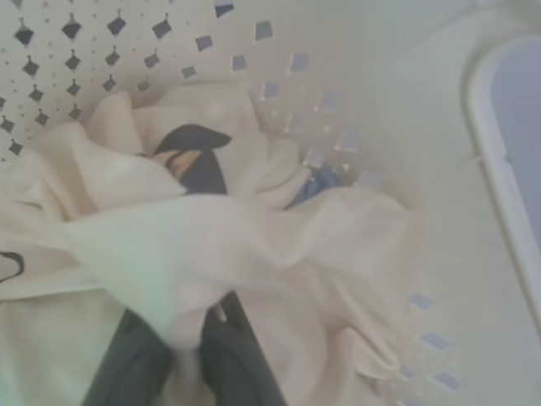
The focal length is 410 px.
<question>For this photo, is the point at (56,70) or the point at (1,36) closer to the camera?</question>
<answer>the point at (1,36)</answer>
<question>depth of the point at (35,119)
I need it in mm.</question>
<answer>135 millimetres</answer>
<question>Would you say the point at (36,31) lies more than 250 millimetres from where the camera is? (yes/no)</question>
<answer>no</answer>
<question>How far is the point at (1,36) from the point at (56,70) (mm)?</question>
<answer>23 millimetres</answer>
